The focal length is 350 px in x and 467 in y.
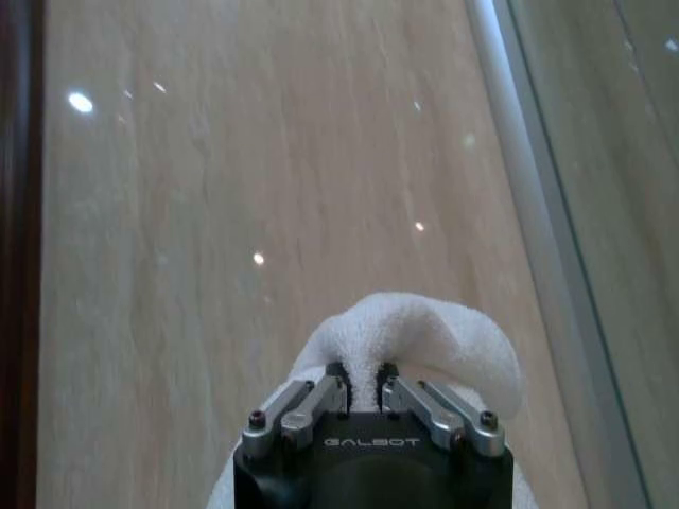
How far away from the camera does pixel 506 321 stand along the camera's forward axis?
0.368 meters

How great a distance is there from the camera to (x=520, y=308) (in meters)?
0.370

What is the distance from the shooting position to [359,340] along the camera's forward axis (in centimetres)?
20.4

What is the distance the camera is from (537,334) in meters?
0.365

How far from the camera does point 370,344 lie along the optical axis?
20.4cm

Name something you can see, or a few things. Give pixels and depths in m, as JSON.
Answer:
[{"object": "towel", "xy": [435, 333], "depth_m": 0.218}]

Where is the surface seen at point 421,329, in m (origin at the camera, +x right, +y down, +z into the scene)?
(0.049, 0.032, 0.216)

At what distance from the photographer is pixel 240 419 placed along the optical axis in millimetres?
293

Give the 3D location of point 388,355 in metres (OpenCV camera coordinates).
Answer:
(0.027, 0.043, 0.207)

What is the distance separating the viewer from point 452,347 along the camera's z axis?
0.721 feet

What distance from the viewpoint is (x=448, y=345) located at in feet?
0.719
